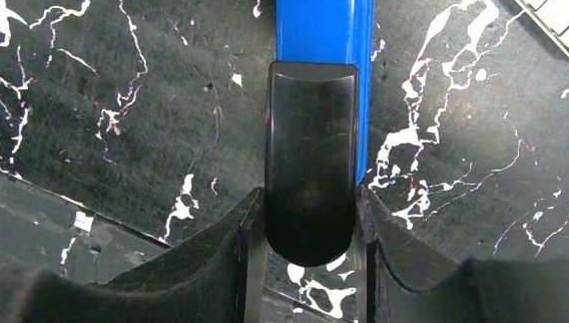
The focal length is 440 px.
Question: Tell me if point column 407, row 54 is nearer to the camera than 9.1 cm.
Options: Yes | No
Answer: No

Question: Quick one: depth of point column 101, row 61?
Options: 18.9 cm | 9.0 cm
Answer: 18.9 cm

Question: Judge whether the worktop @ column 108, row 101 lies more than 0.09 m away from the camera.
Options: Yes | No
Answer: Yes

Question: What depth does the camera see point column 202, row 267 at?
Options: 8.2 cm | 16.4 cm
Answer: 8.2 cm

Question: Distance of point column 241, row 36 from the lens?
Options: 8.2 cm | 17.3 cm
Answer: 17.3 cm

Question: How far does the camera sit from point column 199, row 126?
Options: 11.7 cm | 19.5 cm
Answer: 19.5 cm

